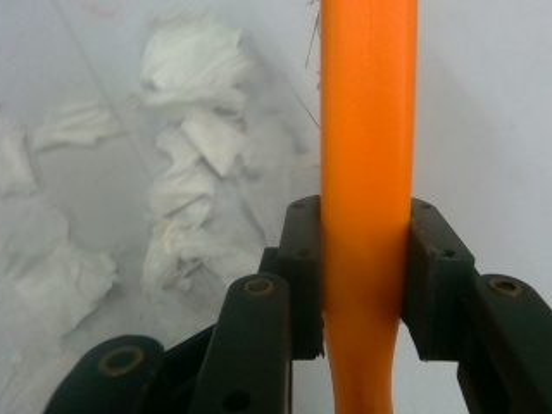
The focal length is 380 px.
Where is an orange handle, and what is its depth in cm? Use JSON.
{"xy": [370, 26], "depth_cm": 8.0}
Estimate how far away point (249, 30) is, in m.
0.219
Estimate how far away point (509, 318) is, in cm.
6.2
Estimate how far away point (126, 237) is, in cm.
19.1
